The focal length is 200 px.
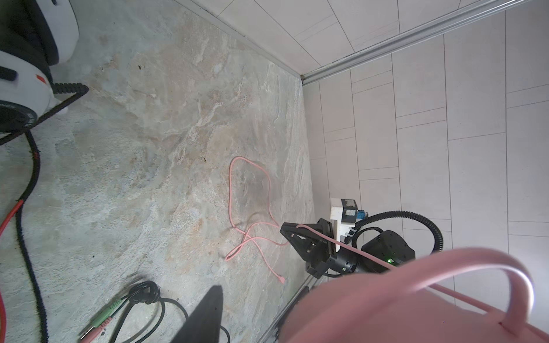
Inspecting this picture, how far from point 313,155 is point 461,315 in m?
0.826

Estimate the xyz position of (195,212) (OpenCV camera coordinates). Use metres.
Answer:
(-0.148, 0.073, 0.357)

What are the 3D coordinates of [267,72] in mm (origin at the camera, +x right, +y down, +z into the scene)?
(-23, -276, 603)

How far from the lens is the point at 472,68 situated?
0.603m

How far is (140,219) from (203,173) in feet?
0.429

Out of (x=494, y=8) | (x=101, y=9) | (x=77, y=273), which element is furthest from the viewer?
(x=494, y=8)

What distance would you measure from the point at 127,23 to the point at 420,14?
71.1cm

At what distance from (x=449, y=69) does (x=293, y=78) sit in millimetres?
470

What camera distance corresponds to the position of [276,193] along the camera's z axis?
0.590 m

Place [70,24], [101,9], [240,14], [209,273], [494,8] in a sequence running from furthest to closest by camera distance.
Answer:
1. [494,8]
2. [240,14]
3. [209,273]
4. [101,9]
5. [70,24]

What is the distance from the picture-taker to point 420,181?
2.250 feet

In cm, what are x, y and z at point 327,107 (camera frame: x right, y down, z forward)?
(21.6, -24.2, 83.2)

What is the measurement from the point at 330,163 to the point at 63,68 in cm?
78.9

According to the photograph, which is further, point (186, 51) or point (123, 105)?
point (186, 51)

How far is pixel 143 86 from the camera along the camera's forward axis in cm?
30.4

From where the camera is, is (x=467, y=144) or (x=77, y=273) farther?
(x=467, y=144)

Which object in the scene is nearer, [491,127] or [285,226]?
[285,226]

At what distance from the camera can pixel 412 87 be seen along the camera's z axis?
26.74 inches

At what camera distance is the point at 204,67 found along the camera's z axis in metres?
0.406

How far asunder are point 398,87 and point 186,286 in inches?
32.17

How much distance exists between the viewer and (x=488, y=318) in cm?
7.0

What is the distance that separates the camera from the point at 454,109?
0.629 m

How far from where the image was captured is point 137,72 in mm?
299
